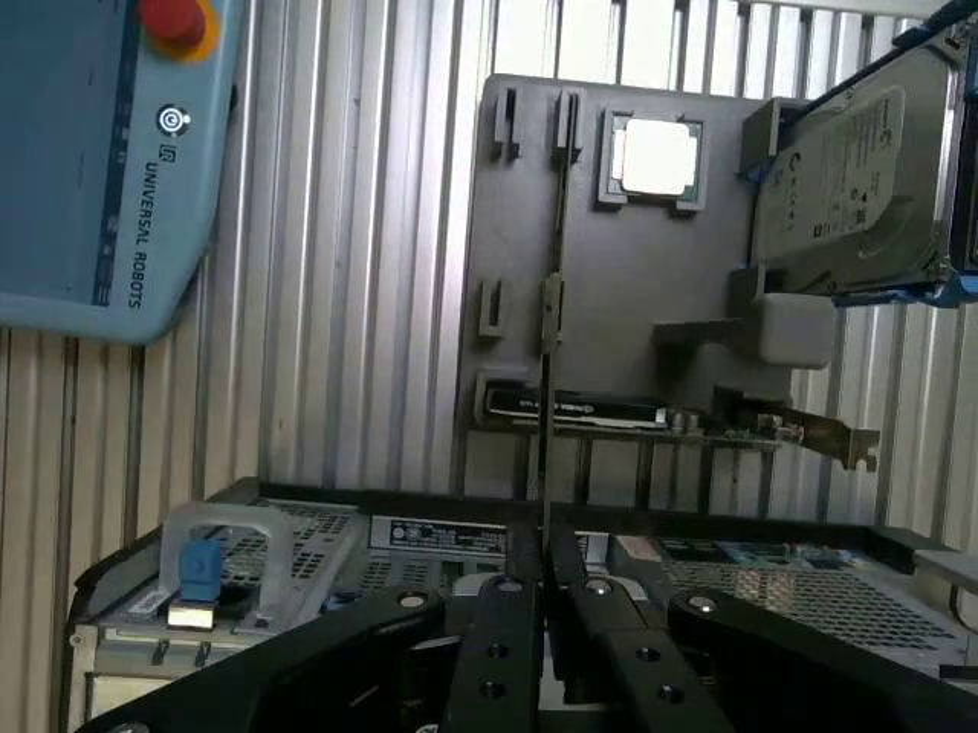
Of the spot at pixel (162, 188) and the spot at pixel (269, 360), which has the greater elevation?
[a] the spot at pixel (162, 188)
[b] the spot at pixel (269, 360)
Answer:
a
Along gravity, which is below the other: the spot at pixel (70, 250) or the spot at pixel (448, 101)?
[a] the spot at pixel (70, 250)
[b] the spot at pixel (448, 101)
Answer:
b
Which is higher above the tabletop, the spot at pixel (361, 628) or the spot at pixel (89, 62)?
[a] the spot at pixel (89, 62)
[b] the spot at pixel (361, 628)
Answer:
b
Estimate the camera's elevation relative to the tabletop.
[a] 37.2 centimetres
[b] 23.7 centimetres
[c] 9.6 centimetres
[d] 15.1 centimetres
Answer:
a
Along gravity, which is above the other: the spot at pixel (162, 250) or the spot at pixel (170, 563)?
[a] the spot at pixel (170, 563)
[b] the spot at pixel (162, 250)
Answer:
a
